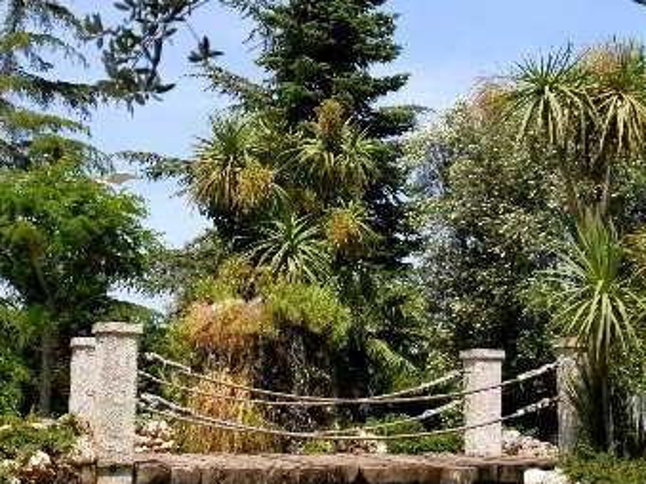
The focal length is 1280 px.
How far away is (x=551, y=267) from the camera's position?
858 inches

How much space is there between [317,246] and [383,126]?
14.9ft

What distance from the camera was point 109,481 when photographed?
1321cm

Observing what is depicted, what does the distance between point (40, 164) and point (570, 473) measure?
13.6 meters

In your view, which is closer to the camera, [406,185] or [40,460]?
[40,460]

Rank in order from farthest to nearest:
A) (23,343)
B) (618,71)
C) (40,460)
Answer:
(23,343)
(618,71)
(40,460)

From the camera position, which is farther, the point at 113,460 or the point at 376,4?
the point at 376,4

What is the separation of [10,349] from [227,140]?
4827 mm

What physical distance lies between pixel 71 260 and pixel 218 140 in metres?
3.21

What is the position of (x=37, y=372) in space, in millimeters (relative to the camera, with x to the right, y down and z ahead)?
(-4866, 2217, 21717)

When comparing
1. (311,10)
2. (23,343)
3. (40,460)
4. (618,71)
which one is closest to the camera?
(40,460)

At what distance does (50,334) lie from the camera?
20188mm

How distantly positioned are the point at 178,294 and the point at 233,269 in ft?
14.3

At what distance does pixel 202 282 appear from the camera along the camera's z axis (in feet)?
66.8

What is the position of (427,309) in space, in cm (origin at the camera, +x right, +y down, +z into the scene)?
(199, 128, 2432)

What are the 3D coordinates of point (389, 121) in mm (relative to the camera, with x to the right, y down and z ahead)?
(1271, -2312, 24311)

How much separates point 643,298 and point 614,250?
0.92 meters

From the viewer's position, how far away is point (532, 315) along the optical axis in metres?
22.8

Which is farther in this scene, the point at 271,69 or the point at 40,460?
the point at 271,69

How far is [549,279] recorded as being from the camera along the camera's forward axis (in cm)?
1913

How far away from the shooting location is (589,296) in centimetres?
1297

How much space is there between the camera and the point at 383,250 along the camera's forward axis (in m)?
23.5

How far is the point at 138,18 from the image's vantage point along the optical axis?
4.10 metres
